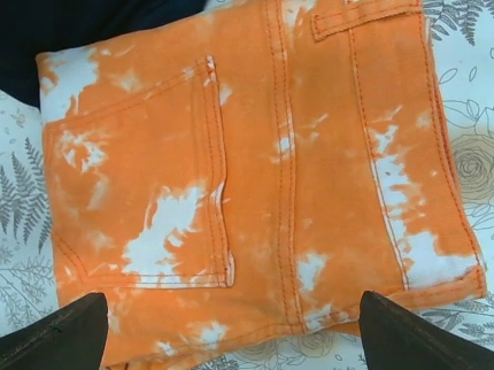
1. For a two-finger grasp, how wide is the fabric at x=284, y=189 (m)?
0.268 m
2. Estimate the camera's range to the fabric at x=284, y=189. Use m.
0.269 m
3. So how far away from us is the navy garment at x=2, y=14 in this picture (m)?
0.295 m
